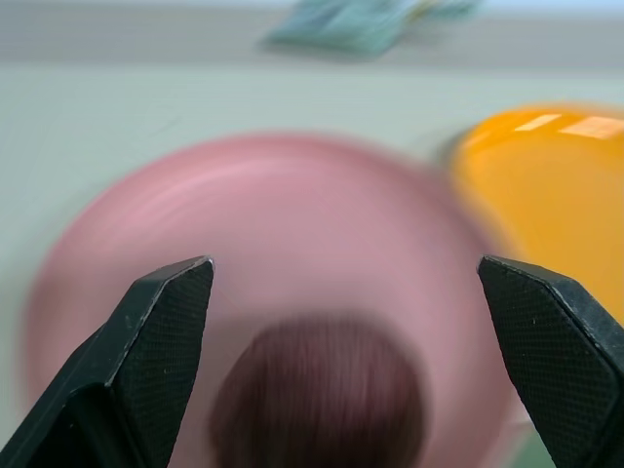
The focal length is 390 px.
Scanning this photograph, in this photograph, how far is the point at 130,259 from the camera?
18.5 centimetres

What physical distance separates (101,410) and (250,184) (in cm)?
17.9

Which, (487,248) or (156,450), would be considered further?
(487,248)

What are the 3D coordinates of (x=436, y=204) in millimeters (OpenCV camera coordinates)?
(66, -17, 206)

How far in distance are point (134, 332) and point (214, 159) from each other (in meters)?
0.170

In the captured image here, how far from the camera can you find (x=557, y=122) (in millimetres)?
284

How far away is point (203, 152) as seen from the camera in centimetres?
21.8

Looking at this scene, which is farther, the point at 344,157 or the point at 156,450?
the point at 344,157

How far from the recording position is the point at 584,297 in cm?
7.1

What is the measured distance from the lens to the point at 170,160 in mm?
209

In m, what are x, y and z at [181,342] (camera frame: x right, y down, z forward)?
(-0.027, 0.023, 0.081)

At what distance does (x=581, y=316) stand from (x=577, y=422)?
0.060 ft

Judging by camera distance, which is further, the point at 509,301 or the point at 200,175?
the point at 200,175

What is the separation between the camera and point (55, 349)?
0.141 m

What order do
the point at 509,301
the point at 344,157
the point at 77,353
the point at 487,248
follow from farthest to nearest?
the point at 344,157
the point at 487,248
the point at 509,301
the point at 77,353

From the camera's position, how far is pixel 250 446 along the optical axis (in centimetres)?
11.5

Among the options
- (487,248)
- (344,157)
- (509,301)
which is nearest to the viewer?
(509,301)

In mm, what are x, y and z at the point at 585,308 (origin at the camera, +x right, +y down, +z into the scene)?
(49, 13, 68)

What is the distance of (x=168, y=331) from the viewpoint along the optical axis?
74 mm

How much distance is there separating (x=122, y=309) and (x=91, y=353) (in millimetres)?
10

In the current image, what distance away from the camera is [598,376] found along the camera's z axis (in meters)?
0.061

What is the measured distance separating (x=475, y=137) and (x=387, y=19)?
23.4 cm

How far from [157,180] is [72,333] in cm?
8.9
